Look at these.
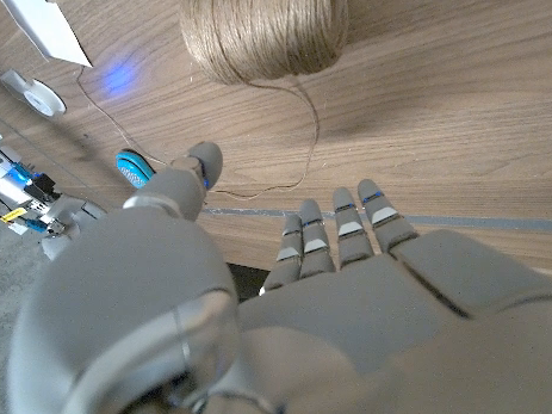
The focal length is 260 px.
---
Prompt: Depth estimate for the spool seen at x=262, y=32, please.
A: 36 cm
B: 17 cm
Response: B

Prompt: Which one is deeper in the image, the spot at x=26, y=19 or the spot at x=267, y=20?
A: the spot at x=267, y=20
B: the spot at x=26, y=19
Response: B

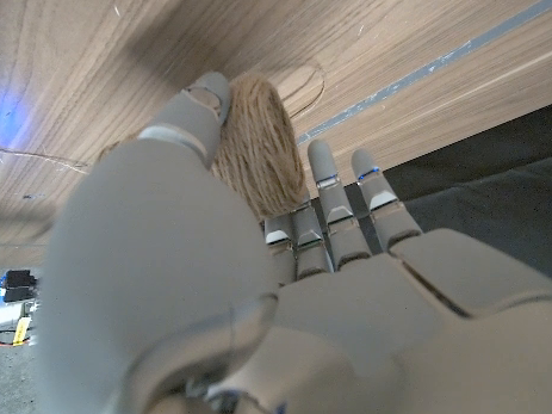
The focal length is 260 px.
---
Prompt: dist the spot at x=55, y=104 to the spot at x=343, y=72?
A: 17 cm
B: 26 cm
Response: B

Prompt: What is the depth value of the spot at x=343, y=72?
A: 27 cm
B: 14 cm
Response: A

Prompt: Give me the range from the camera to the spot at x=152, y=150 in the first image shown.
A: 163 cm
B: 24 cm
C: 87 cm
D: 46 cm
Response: D

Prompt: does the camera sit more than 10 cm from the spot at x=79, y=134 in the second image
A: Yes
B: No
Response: A

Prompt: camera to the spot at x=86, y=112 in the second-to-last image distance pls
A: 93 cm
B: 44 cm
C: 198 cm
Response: B

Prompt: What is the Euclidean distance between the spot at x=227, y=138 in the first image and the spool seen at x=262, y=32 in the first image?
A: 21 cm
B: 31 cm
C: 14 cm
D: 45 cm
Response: A

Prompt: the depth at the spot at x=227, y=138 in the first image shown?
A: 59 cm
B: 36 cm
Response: B

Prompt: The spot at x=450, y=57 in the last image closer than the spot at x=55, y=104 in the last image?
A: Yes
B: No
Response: B

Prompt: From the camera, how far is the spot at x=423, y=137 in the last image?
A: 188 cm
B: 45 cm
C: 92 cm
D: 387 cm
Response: B

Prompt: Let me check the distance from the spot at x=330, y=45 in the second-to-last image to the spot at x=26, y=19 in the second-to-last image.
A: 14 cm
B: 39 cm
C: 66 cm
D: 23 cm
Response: B

